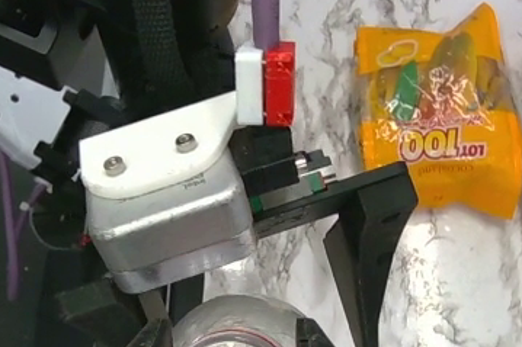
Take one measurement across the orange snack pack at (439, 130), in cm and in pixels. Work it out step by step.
Real size ~ 15.1 cm
Edges: (420, 31), (454, 204)
Size in pixels = sqrt((454 - 420)**2 + (204 - 31)**2) = 176 px
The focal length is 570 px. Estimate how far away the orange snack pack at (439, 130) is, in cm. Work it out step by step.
Distance = focal length * real size / size in pixels = 570 * 15.1 / 176 = 48.9 cm
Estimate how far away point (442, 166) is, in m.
0.464
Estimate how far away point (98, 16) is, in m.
0.220
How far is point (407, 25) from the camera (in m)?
0.582
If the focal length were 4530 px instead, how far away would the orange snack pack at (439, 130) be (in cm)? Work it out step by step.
Distance = focal length * real size / size in pixels = 4530 * 15.1 / 176 = 388.7 cm
